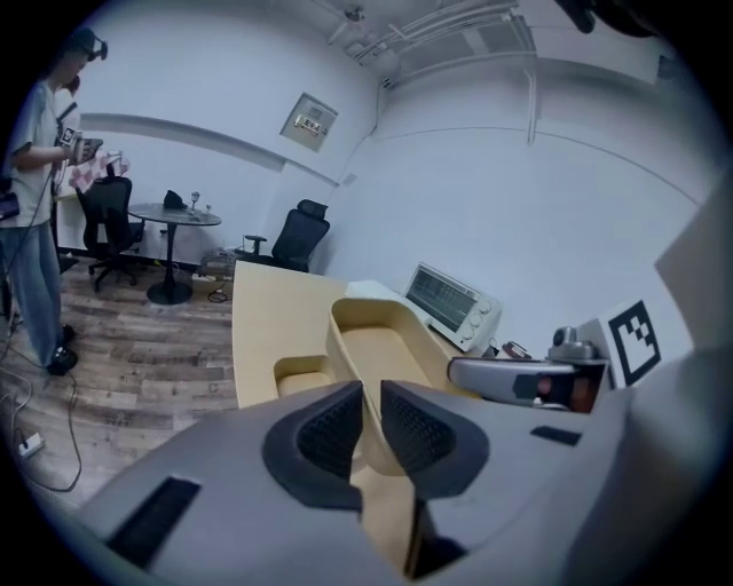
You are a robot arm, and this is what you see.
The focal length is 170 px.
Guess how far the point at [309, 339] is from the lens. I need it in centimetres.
Approximately 38.1 centimetres
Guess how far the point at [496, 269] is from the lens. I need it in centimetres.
Approximately 79.1 centimetres
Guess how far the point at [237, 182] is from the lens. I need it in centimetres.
Approximately 131.8 centimetres
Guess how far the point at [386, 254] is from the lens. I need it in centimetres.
Approximately 136.4 centimetres
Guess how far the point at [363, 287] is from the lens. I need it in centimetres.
Approximately 70.5 centimetres
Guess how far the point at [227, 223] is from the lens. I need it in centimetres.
Approximately 144.9 centimetres
